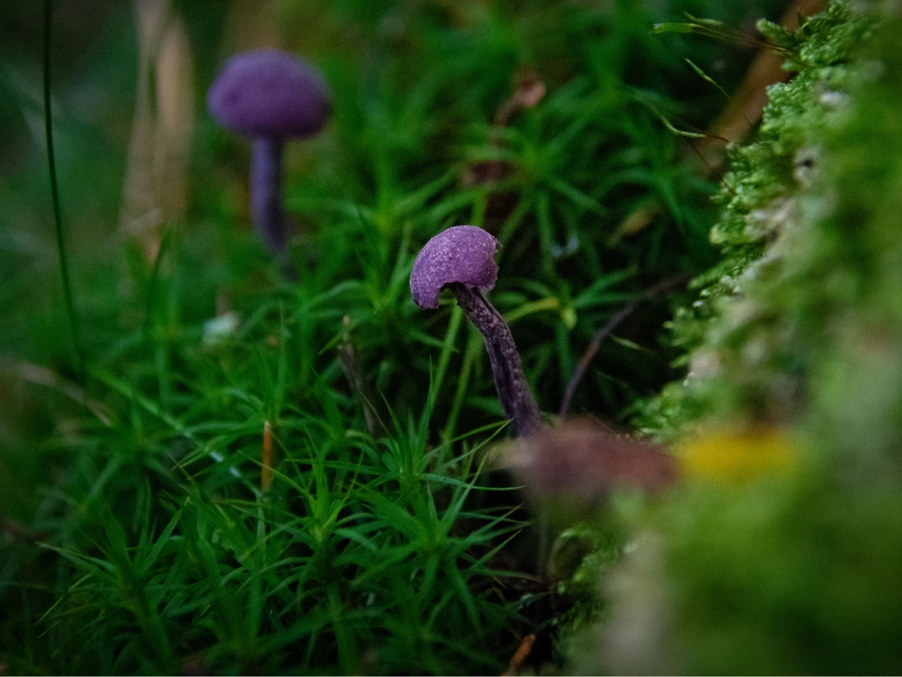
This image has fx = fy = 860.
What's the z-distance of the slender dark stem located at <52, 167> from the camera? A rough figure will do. I'd estimate 18 cm.
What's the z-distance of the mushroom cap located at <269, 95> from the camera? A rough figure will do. I'd estimate 22 cm.
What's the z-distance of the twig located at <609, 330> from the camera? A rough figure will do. I'd estimate 19 cm.
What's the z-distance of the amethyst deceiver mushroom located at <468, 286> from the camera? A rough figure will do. I'd estimate 16 cm.
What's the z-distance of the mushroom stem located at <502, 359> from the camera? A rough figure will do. I'd estimate 17 cm.
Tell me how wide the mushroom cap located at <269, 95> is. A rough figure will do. Approximately 3 cm.
